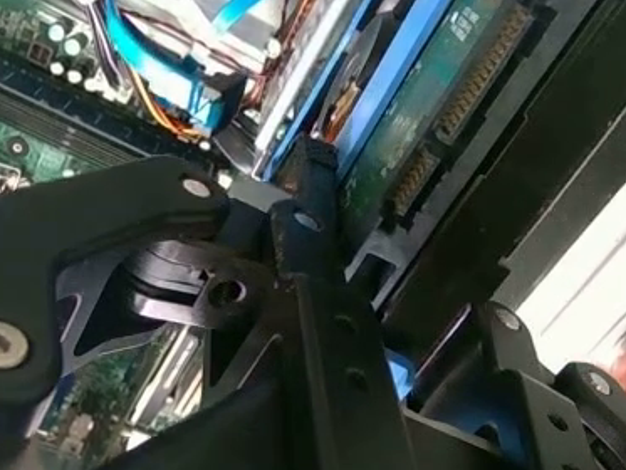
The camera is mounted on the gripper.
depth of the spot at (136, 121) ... 34.7 cm
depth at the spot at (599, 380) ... 11.8 cm
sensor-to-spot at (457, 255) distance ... 12.2 cm
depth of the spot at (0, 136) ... 36.0 cm
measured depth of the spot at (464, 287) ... 12.4 cm
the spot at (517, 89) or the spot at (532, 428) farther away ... The spot at (517, 89)
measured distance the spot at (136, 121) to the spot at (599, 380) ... 28.2 cm
